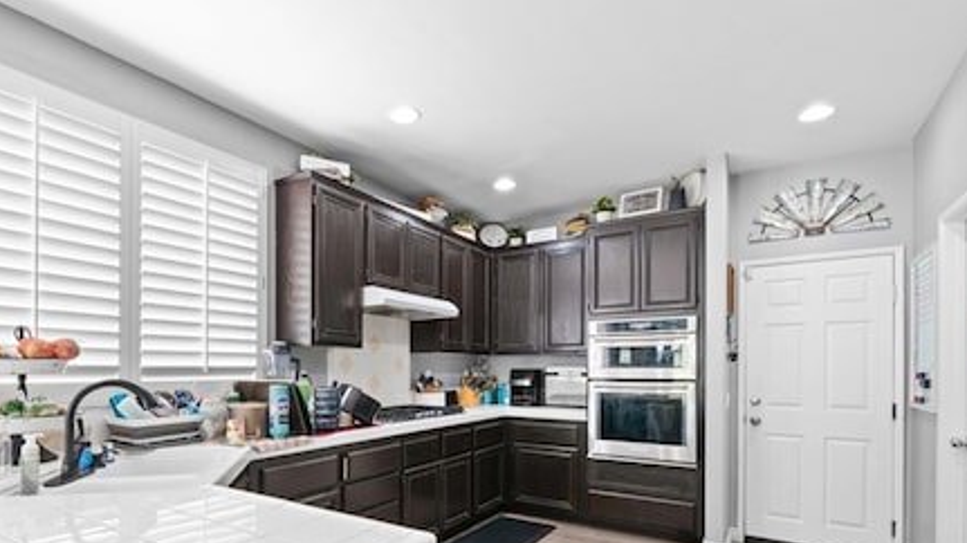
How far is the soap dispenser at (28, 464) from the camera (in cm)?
142.5
